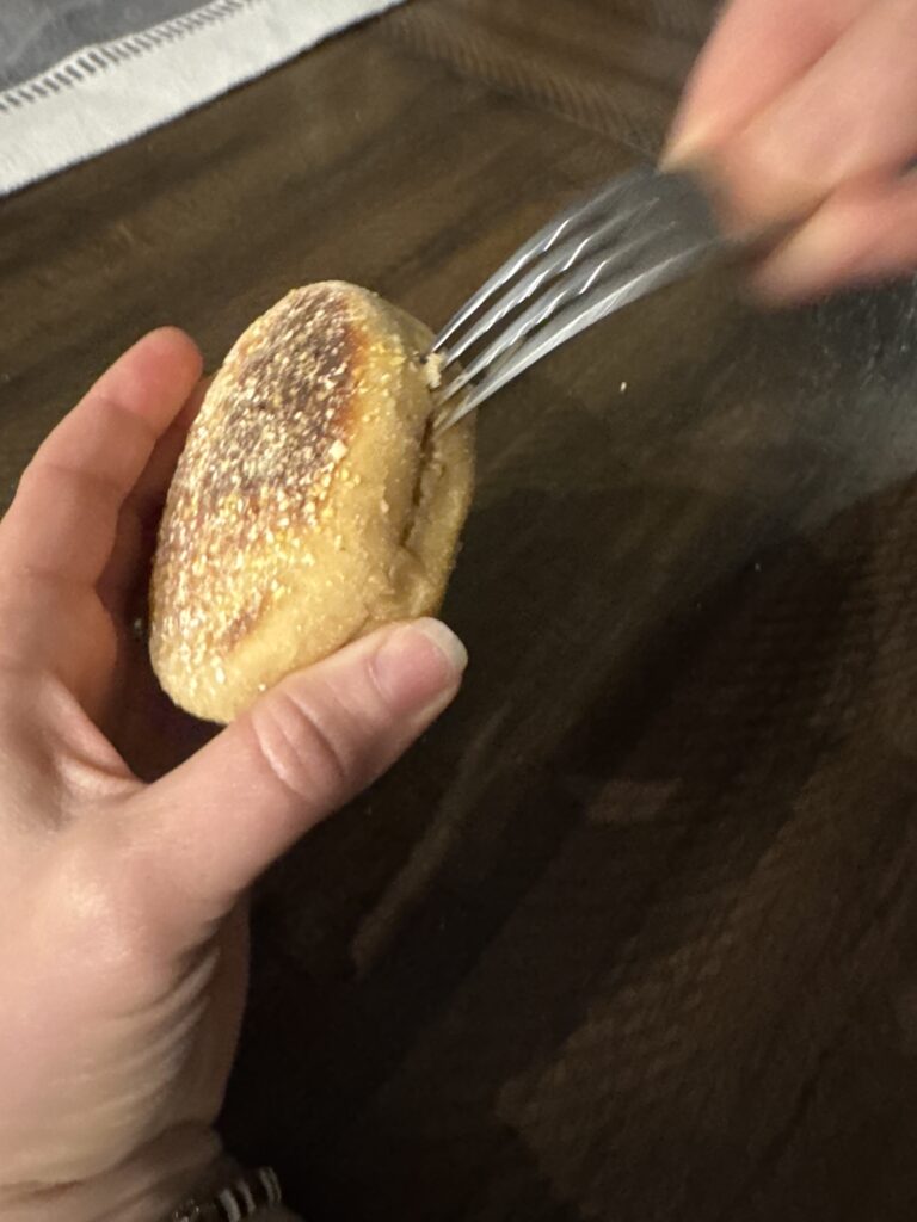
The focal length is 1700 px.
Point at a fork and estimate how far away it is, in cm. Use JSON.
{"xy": [572, 282], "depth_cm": 30.9}
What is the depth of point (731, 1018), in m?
0.324
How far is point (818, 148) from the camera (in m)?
0.331
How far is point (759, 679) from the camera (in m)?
0.363
